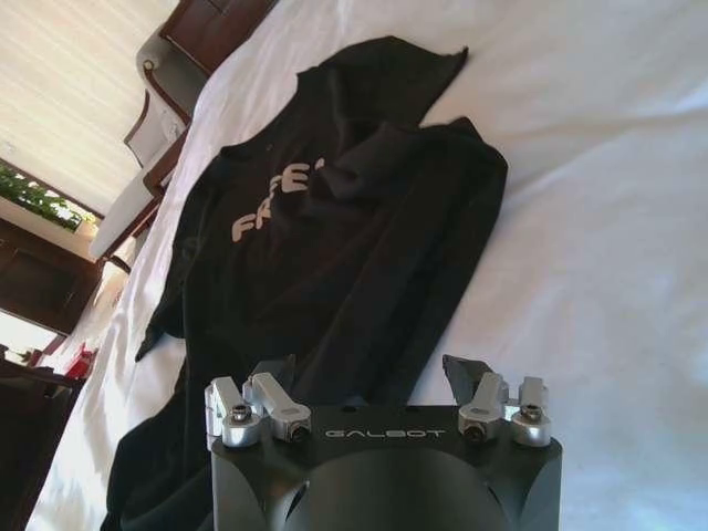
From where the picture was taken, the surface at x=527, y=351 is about 21cm away.
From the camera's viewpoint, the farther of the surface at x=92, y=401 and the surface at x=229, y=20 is the surface at x=229, y=20.
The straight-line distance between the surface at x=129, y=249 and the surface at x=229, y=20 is 245cm.
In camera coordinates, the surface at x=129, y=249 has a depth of 419cm.
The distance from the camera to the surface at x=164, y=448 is 40cm.
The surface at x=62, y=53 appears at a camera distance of 319cm.
